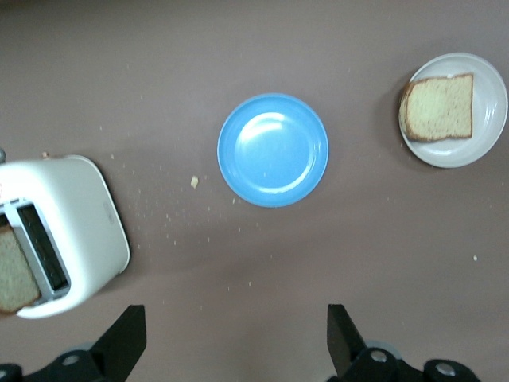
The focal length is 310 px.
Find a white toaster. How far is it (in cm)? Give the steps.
Position in the image: (57, 206)
Opposite edges: (52, 158), (77, 304)
Span in pixels = sqrt((77 - 52)^2 + (304 - 158)^2) = 148 px
True span ≈ 21.8 cm
Distance from the camera = focal length * true span / span in pixels = 310 * 21.8 / 148 = 45.7 cm
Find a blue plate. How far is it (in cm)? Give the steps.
Position in the image: (273, 145)
Opposite edges: (272, 94), (272, 206)
Span in pixels = 206 - 94 = 112 px
True span ≈ 20.1 cm
Distance from the camera = focal length * true span / span in pixels = 310 * 20.1 / 112 = 55.6 cm
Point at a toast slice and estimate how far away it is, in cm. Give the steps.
Position in the image: (435, 107)
Opposite edges: (436, 77), (436, 140)
Span in pixels = 140 - 77 = 63 px
True span ≈ 10.7 cm
Distance from the camera = focal length * true span / span in pixels = 310 * 10.7 / 63 = 52.7 cm
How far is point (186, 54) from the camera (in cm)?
54.5
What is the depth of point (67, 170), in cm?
46.9
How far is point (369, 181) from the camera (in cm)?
58.5
